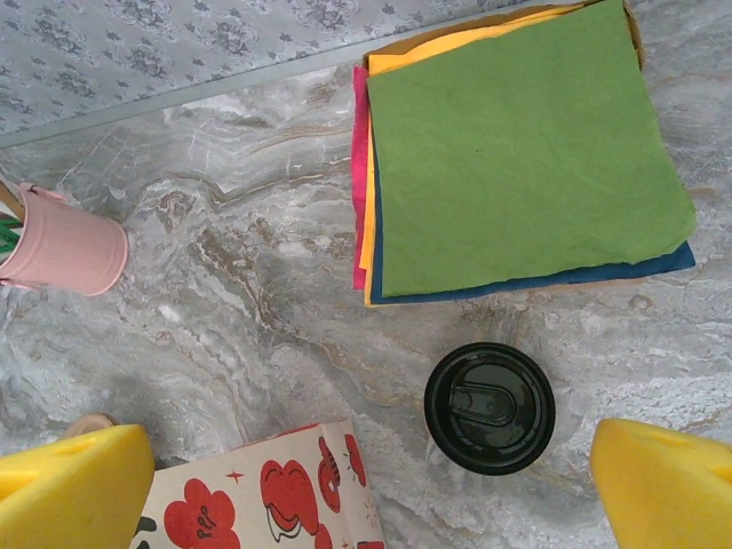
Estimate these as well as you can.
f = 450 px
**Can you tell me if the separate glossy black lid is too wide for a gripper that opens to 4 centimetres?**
Yes.

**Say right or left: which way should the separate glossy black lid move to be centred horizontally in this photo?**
Left.

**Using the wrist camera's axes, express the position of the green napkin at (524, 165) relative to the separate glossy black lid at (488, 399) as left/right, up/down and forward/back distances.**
Right by 2.3 centimetres; up by 17.0 centimetres; back by 0.9 centimetres.

